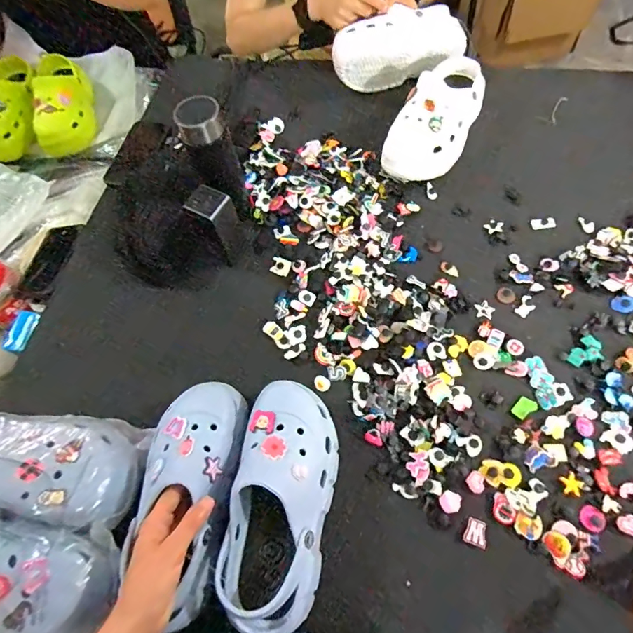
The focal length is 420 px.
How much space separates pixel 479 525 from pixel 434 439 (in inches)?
3.95

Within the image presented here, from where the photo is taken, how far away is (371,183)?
69.0cm

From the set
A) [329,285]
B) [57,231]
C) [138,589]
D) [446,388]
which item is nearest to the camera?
[138,589]

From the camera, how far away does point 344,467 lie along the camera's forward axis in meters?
0.529

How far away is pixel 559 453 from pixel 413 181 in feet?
1.483

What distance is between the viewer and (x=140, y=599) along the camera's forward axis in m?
0.384

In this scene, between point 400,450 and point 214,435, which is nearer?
point 214,435

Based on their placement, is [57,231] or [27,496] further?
[57,231]

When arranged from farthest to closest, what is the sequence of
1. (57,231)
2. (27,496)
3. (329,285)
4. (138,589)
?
(57,231) → (329,285) → (27,496) → (138,589)

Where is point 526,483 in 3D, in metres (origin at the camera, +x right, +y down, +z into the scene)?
(0.247, 0.195, 0.508)

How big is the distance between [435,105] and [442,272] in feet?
0.881

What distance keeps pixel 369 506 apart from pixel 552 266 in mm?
428

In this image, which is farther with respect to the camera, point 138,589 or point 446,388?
point 446,388

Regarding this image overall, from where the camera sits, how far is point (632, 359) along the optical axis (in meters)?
0.549

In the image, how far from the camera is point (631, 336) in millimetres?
566

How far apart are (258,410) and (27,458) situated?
25.4 cm

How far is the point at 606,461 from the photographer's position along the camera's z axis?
0.508 meters

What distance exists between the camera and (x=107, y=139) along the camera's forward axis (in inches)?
34.79

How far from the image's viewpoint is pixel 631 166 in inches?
27.00

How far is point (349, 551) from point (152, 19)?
4.342 ft

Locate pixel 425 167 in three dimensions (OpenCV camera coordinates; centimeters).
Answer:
(18.0, -24.6, 67.3)

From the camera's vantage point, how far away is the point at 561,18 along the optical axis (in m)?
1.597

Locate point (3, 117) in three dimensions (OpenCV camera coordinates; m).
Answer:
(-0.643, -0.410, 0.829)
